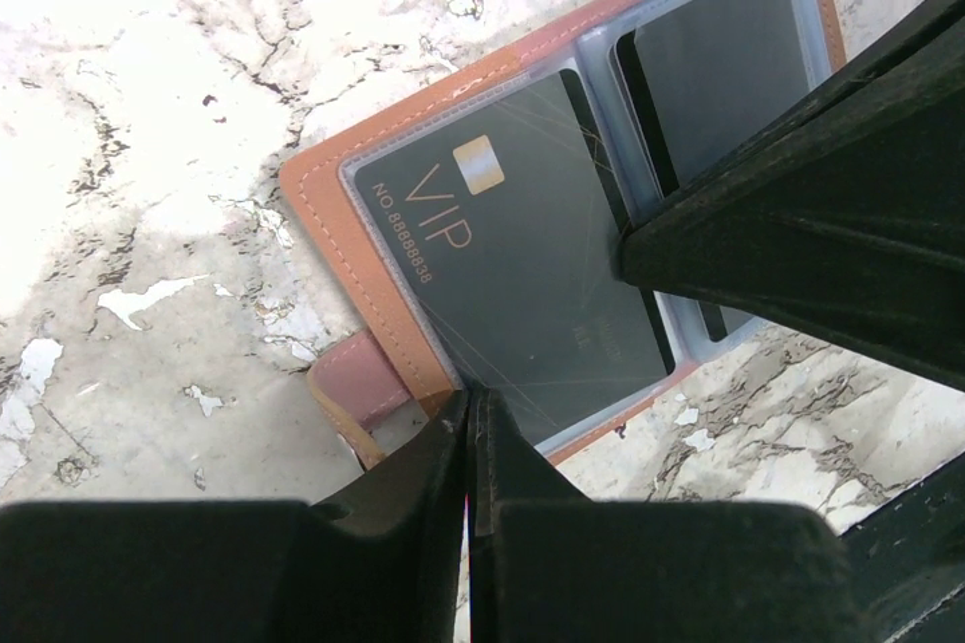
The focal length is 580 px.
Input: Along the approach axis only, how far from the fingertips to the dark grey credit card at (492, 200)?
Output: About 31 mm
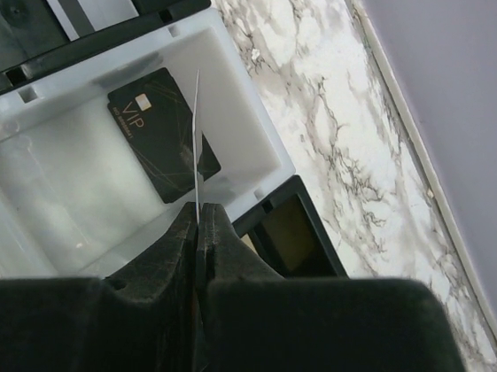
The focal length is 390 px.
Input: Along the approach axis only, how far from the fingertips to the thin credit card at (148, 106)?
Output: About 136 mm
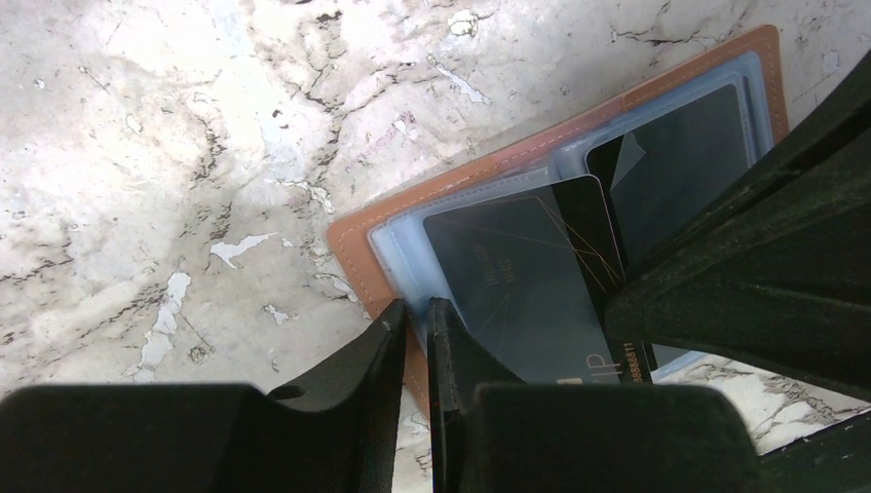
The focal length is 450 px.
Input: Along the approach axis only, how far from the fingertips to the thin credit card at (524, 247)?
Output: About 13 mm
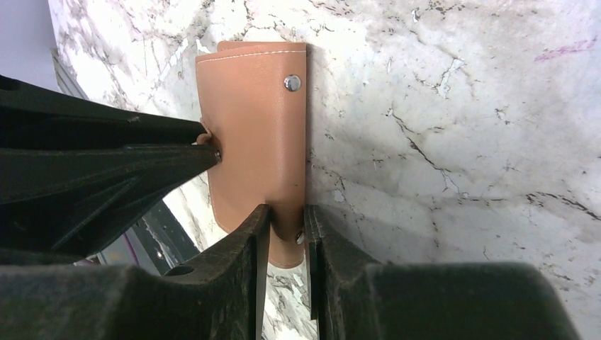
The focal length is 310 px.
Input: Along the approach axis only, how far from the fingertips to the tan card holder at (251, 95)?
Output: About 34 mm
